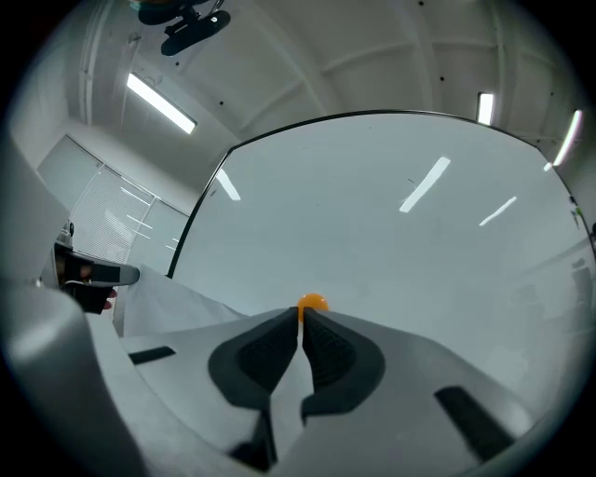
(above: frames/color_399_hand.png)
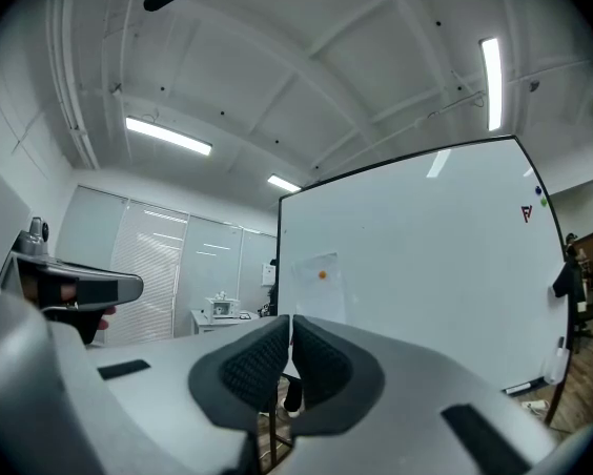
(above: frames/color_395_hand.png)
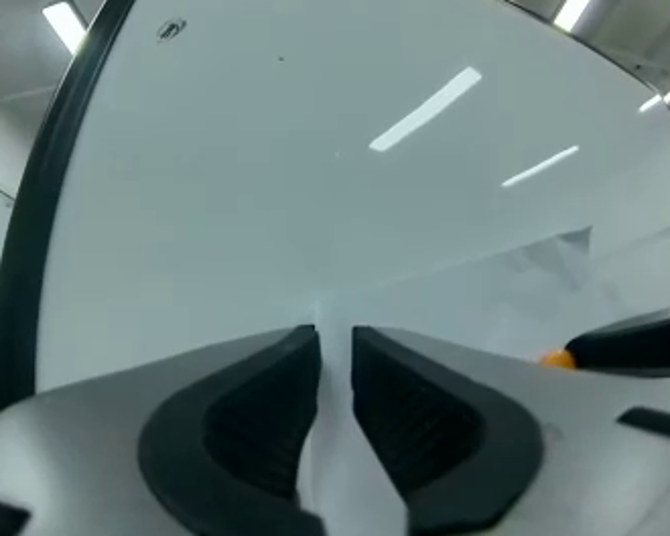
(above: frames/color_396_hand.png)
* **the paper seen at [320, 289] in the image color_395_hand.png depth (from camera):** 62.1 cm
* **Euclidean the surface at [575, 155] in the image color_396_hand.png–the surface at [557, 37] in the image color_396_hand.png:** 27.8 cm
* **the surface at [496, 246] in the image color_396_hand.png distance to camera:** 15.4 cm
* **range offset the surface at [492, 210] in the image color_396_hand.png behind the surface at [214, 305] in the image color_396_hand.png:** 4.7 cm
